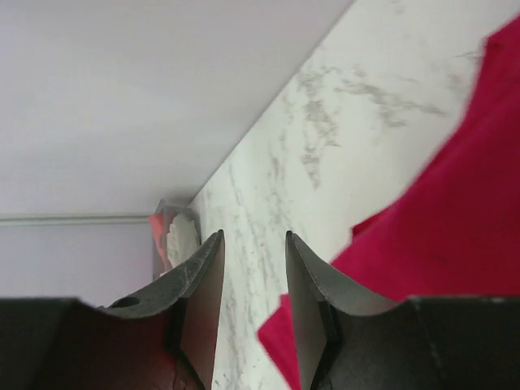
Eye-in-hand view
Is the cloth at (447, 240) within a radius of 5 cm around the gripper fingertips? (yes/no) no
